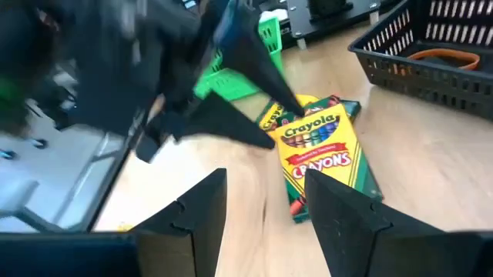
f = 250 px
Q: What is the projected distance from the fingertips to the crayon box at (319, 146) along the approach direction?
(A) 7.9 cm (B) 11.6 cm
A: (B) 11.6 cm
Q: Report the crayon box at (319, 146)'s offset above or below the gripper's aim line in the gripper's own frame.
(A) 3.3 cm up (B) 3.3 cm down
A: (B) 3.3 cm down
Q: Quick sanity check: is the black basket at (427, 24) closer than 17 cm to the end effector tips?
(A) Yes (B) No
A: (B) No
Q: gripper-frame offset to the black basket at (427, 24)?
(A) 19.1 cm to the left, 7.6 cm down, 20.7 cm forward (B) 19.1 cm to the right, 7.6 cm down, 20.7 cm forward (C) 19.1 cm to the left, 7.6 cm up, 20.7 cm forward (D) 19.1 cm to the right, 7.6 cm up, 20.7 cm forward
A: (D) 19.1 cm to the right, 7.6 cm up, 20.7 cm forward
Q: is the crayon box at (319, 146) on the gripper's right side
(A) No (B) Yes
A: (B) Yes
